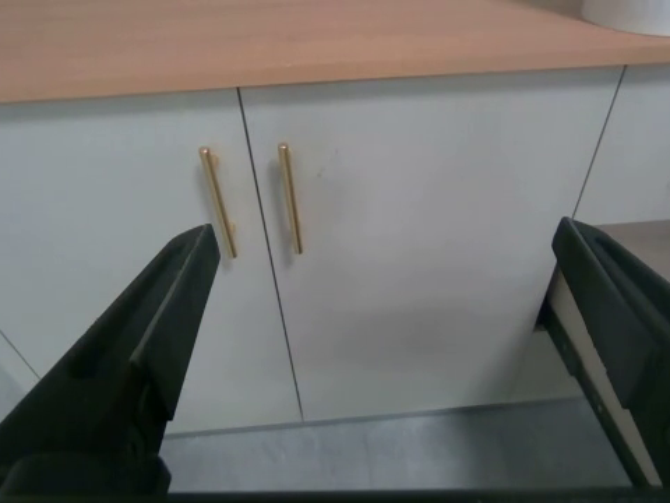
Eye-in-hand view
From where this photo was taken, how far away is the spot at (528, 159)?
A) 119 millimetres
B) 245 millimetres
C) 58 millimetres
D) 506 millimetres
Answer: D
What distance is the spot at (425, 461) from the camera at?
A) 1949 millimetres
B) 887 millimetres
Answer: B
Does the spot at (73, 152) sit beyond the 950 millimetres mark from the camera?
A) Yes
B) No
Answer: B
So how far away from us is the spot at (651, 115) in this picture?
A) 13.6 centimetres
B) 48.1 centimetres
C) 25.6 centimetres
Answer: B
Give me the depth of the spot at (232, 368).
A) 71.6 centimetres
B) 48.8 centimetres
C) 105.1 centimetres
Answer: A
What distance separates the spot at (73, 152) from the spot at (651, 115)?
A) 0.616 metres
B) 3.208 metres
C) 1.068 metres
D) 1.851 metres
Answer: A
